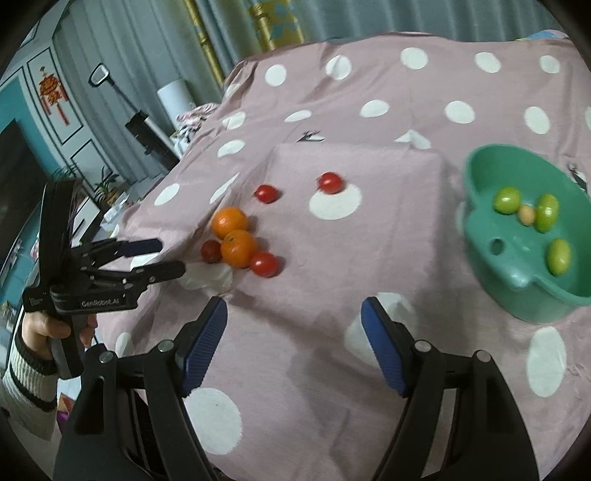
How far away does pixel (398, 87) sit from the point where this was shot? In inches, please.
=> about 15.8 in
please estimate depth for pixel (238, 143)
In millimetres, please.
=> about 505 mm
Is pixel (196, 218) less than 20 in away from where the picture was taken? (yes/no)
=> yes
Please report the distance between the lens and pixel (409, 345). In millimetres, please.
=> about 72 mm
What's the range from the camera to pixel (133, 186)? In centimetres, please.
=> about 188.7 cm
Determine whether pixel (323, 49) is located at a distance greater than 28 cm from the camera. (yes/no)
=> yes
